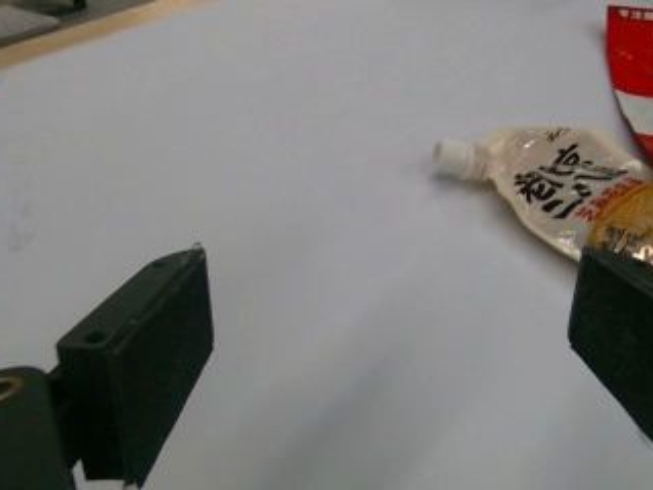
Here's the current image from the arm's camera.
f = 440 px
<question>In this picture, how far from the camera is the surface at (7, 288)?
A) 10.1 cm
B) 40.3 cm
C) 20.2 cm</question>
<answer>C)</answer>
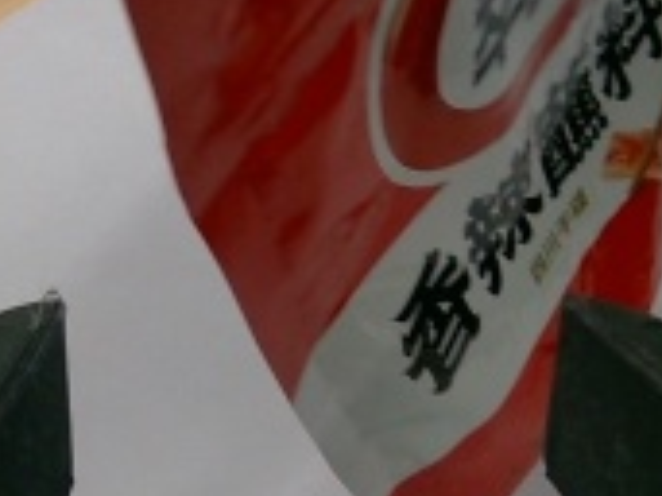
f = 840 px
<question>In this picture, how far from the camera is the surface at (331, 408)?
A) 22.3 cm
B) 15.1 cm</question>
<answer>B)</answer>
